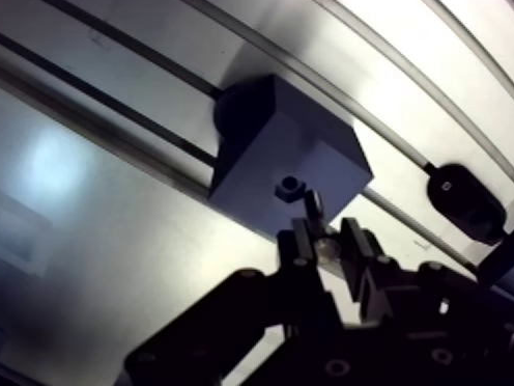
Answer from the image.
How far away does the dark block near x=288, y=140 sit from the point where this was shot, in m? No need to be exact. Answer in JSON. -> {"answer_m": 0.22}
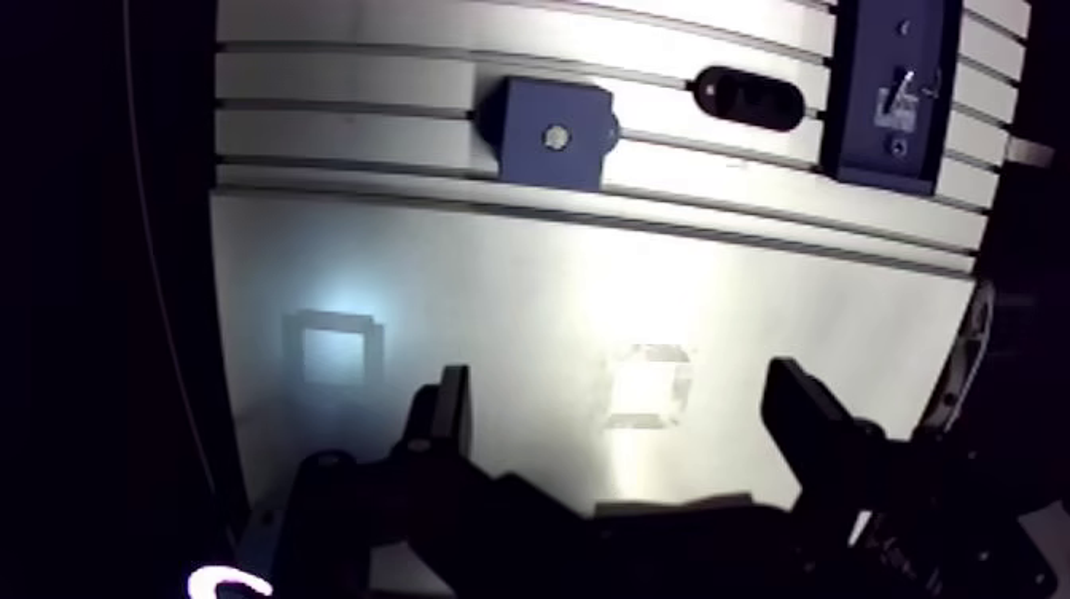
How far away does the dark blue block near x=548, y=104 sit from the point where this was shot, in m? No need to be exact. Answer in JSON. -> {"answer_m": 0.41}
